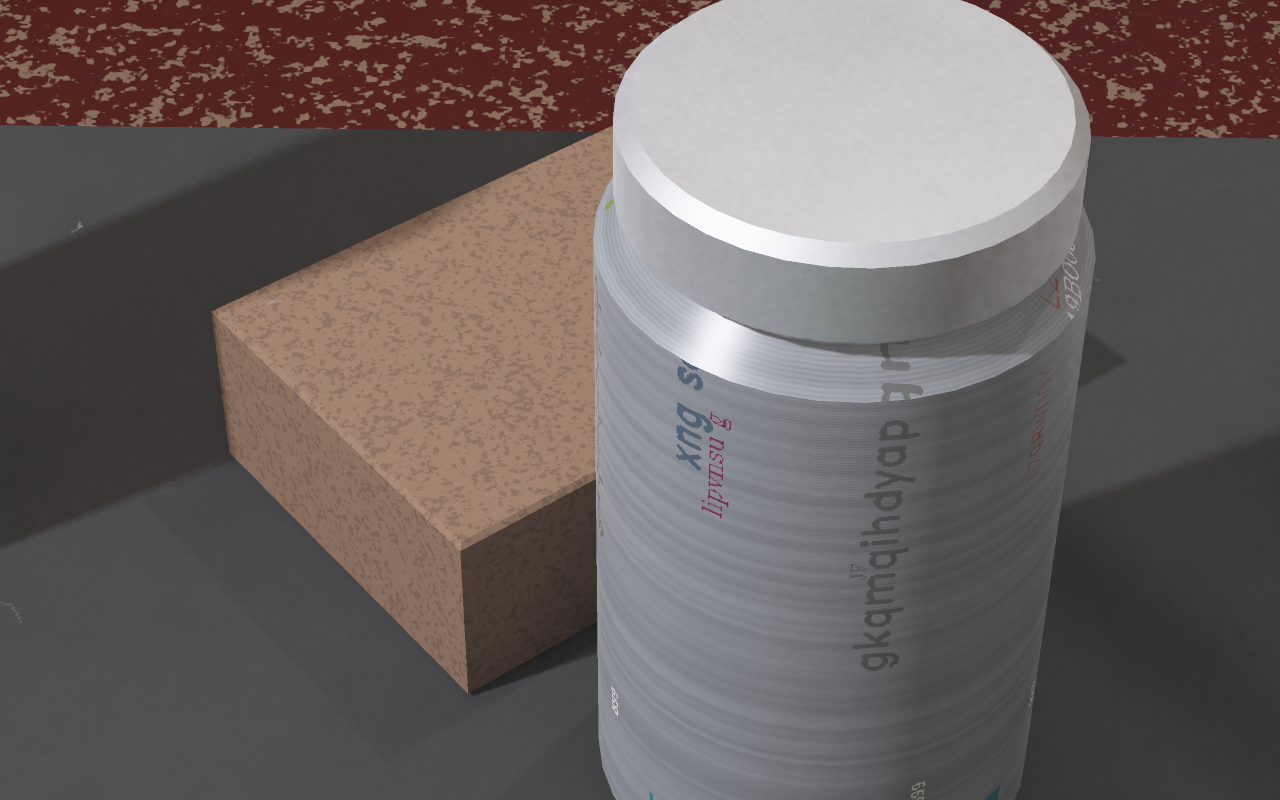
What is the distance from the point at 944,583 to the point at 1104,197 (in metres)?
0.182

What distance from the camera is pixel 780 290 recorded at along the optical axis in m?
0.323

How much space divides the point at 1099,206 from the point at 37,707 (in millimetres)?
212

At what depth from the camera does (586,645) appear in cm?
43.5

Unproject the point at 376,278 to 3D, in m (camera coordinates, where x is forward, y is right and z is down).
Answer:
(0.450, -0.042, -0.019)

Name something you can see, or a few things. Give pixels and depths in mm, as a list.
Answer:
- jar (833, 399): 329 mm

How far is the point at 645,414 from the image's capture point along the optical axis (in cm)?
34.6

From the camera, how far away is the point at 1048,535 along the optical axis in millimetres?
367

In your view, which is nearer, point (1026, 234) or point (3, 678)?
point (1026, 234)

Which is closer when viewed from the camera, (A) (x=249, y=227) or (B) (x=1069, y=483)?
(B) (x=1069, y=483)

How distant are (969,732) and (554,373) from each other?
9.4 cm

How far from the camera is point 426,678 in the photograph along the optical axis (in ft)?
1.410

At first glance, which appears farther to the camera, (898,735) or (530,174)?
(530,174)

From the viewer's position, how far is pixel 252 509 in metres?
0.457

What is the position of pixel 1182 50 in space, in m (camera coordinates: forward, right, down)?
(2.043, 0.389, -0.251)

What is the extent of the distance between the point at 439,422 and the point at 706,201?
11.1cm

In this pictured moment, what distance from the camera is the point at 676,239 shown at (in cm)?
32.8

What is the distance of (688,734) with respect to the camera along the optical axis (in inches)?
14.82
